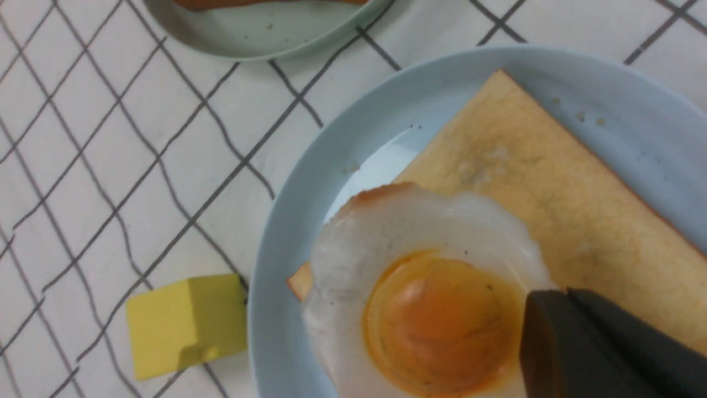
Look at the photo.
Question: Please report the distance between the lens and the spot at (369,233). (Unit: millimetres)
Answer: about 127 mm

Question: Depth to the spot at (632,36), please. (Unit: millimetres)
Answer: about 186 mm

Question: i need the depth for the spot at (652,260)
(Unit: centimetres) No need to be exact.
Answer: about 16 cm

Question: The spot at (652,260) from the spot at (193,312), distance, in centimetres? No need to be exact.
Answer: about 17 cm

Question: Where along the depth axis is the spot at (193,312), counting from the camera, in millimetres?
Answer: about 209 mm

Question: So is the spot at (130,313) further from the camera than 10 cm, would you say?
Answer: yes

